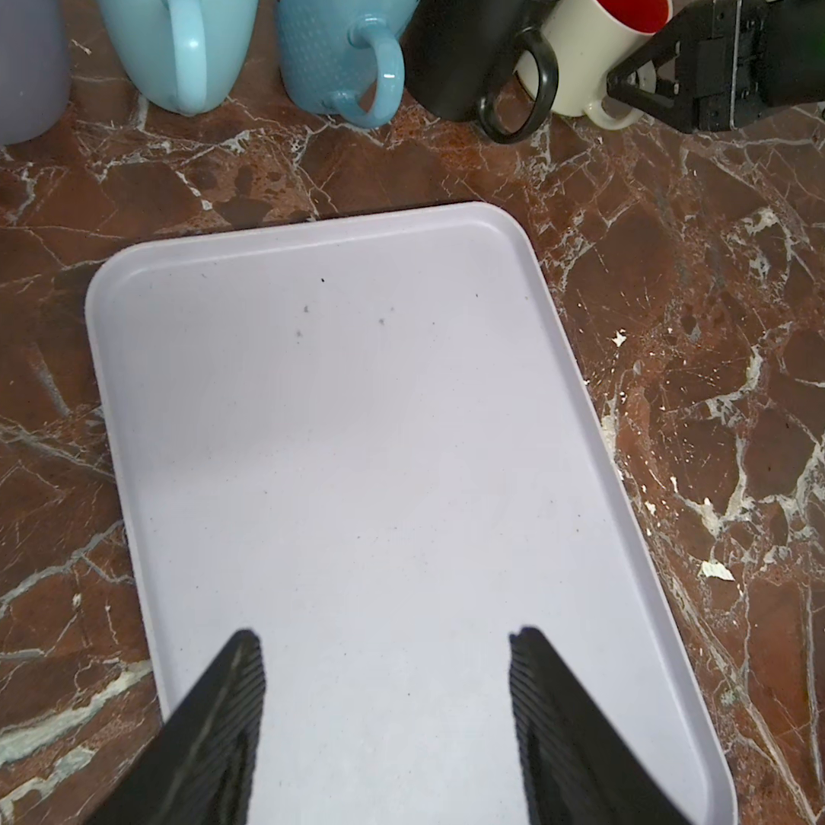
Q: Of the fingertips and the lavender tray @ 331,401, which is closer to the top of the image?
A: the lavender tray @ 331,401
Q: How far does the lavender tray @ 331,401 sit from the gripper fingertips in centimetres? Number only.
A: 19.5
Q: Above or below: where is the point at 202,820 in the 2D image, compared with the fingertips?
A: below
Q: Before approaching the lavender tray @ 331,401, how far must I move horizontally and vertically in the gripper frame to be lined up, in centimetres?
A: left by 2.8 and down by 5.6
